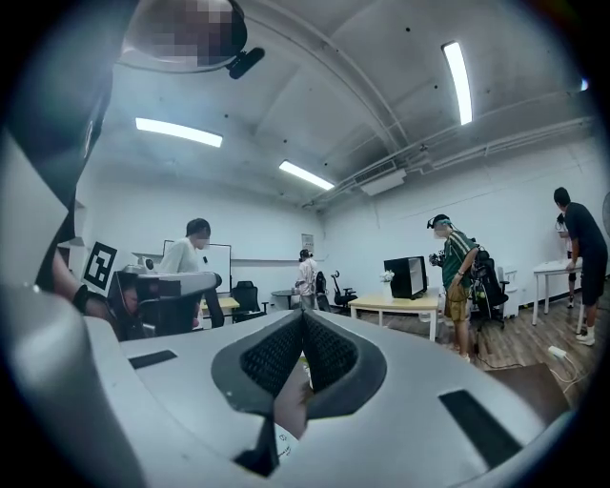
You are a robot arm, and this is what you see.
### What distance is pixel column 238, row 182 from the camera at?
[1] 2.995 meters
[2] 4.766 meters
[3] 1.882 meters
1

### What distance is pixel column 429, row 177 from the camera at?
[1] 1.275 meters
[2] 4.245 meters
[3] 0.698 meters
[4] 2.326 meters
4

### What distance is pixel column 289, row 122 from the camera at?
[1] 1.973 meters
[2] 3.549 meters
1

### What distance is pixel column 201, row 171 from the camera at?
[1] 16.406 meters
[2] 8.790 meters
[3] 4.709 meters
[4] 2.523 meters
4

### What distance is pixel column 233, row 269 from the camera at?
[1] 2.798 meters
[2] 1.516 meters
1

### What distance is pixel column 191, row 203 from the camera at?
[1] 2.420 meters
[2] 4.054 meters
1

